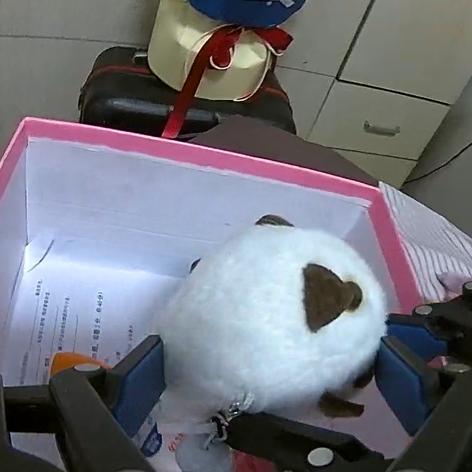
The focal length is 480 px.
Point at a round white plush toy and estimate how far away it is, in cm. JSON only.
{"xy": [273, 319], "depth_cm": 13.1}
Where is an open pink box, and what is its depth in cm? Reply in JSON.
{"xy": [200, 153], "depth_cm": 24.1}
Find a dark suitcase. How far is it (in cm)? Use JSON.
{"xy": [117, 96], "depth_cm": 67.8}
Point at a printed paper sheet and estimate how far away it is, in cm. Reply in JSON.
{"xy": [60, 313], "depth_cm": 26.4}
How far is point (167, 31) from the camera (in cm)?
64.4
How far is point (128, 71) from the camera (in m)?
0.712
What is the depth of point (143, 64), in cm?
72.8
